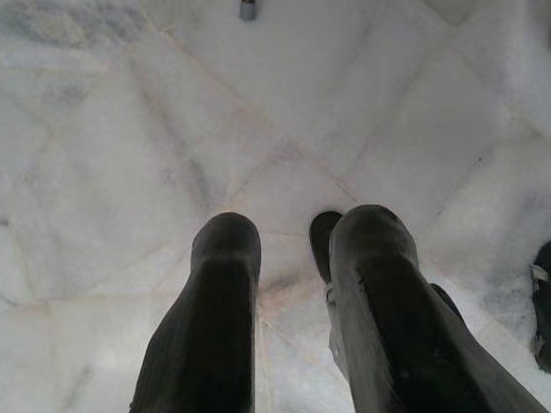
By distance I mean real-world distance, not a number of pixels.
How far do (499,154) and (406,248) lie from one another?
1.901ft

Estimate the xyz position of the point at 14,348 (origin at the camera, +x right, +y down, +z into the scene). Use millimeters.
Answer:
(-435, 238, 684)

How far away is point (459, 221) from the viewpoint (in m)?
0.595

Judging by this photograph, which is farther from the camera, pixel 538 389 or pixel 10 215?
pixel 10 215

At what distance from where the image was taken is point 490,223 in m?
0.592

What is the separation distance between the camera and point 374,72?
0.602 metres

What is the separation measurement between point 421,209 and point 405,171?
58 mm

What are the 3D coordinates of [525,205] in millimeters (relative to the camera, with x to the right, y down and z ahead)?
(345, 0, 588)

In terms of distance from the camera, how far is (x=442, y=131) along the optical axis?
0.595 meters

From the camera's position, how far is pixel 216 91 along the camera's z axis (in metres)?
0.621

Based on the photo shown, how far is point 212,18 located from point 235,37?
4.6 cm

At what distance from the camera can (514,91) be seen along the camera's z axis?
1.926 feet

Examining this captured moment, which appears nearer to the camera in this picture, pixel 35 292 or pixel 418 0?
pixel 418 0

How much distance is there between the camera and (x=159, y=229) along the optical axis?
0.639 metres

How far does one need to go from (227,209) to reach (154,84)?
218mm

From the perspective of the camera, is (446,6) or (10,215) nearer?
(446,6)

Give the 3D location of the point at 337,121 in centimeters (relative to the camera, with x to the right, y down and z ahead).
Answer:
(8.8, -12.0, 60.6)

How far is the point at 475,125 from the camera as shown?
0.591 metres

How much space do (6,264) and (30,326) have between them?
110mm

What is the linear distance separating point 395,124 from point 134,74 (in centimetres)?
39.4

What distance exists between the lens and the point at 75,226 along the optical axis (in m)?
0.658
